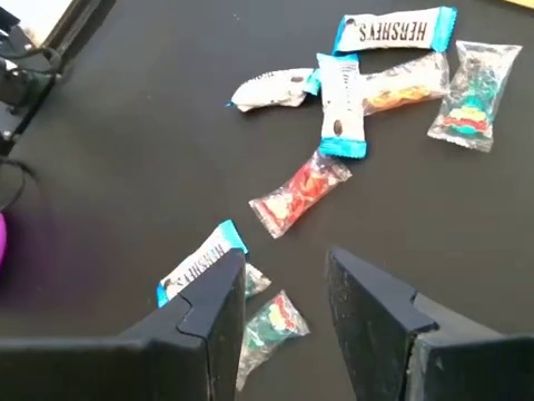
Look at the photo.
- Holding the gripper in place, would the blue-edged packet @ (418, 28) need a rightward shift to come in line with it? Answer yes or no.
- No.
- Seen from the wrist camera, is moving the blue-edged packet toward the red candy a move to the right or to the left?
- Left.
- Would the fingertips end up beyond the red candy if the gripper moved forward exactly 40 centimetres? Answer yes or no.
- Yes.
